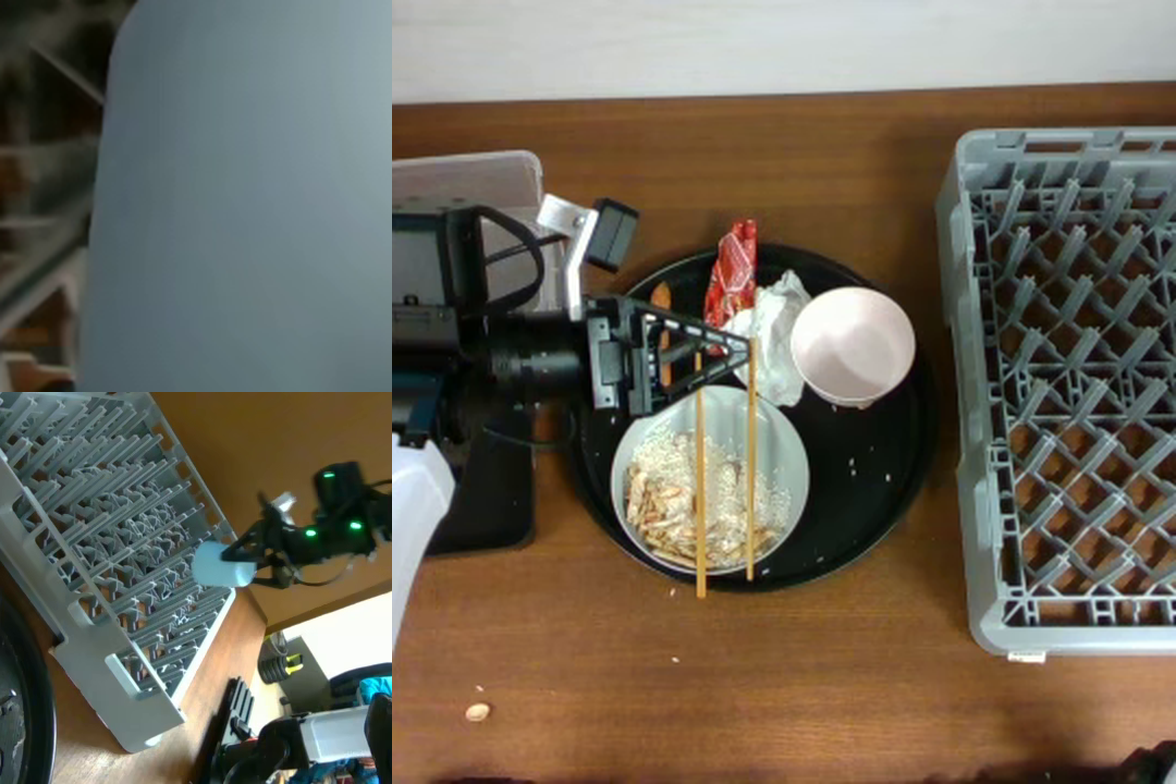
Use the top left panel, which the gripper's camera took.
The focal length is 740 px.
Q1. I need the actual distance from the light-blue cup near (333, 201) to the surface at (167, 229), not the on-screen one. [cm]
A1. ~2.0 centimetres

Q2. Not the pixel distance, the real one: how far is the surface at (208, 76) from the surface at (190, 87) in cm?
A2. ~0.3 centimetres

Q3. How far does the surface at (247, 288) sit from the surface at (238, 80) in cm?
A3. ~2.5 centimetres

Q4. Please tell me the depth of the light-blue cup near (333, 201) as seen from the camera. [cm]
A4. ~7.9 centimetres

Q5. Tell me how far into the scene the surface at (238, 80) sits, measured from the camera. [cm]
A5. ~8.8 centimetres

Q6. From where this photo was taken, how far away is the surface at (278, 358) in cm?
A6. ~7.6 centimetres

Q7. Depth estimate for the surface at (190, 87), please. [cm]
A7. ~9.2 centimetres

